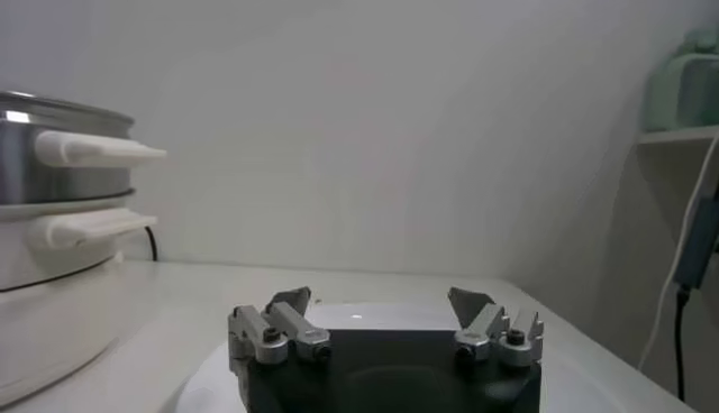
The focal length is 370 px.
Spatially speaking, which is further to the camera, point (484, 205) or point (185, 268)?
point (484, 205)

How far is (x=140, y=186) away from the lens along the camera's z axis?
64.8 centimetres

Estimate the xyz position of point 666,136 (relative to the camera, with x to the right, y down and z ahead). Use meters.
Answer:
(0.547, -0.135, 0.667)

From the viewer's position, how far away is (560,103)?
2.225 feet

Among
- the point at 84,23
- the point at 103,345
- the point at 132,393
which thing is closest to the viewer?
the point at 132,393

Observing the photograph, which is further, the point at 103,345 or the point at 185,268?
the point at 185,268

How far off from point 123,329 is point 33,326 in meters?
0.136

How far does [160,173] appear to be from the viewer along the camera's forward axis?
2.123ft

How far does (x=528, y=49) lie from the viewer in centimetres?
65.9

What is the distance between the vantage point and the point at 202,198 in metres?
0.656

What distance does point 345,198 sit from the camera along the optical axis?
670mm

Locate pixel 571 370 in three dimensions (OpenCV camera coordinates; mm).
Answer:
(188, 145, 334)

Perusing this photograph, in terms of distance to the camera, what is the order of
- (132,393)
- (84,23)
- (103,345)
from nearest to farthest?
(132,393), (103,345), (84,23)

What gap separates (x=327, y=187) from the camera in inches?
26.21

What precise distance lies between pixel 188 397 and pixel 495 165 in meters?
0.606

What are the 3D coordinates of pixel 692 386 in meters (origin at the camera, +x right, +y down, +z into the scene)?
(0.723, 0.386, 0.815)

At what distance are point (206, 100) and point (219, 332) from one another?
0.417 meters

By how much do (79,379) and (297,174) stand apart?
0.428 meters

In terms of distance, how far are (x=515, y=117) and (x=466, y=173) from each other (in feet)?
0.438

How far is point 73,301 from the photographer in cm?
28.9

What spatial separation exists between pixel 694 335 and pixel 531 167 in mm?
545

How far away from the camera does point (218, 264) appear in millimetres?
662
